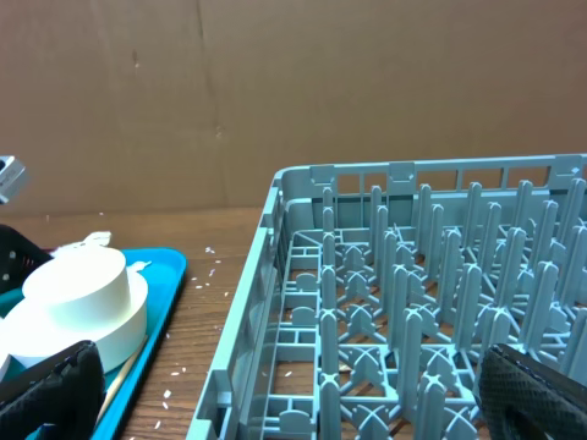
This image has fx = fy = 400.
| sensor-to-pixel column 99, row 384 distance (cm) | 9.4 |
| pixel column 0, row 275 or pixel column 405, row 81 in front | pixel column 0, row 275 |
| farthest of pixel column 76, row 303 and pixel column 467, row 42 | pixel column 467, row 42 |
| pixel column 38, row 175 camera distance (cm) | 64.8 |
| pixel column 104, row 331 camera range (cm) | 32.3 |
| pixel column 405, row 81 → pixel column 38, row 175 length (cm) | 59.9 |
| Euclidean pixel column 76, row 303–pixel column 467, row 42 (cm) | 55.5 |
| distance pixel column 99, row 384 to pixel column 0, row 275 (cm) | 35.0 |
